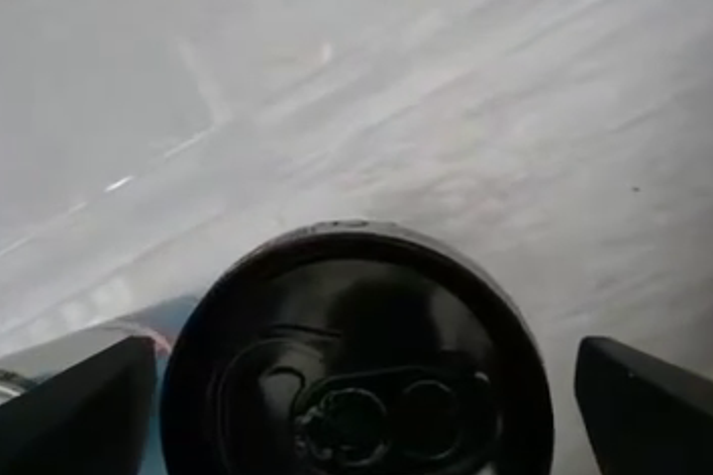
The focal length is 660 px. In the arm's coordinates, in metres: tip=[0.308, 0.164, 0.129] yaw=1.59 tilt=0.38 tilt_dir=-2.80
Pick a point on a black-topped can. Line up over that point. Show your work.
Black-topped can: pixel (352, 415)
Where the gripper would land: (361, 362)
Offset right in the image ≈ 0.000 m
Offset up in the image ≈ -0.004 m
Image right, in the arm's axes = (cos(yaw), sin(yaw)) = (cos(1.59), sin(1.59)) = (-0.019, 1.000)
Image up, in the arm's axes = (-sin(yaw), cos(yaw)) = (-1.000, -0.019)
Move = offset right * image right + offset up * image up = 0.000 * (-0.019, 1.000) + (-0.004) * (-1.000, -0.019) = (0.004, 0.000) m
Goal = tip + move = (0.308, 0.164) + (0.004, 0.000) = (0.312, 0.164) m
Length of the move = sqrt(0.004^2 + 0.000^2) = 0.004 m
Lined up before moving (within 0.02 m)? 0.004 < 0.02, so yes
